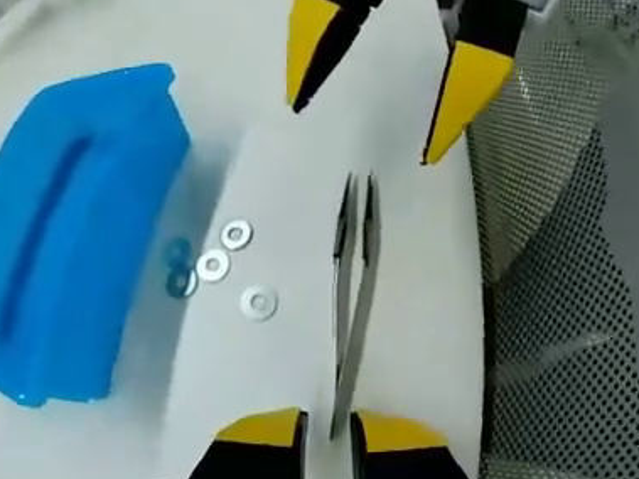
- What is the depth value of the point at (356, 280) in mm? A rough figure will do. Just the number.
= 151
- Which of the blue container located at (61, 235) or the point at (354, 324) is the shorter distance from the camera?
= point at (354, 324)
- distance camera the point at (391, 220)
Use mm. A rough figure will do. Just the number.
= 164
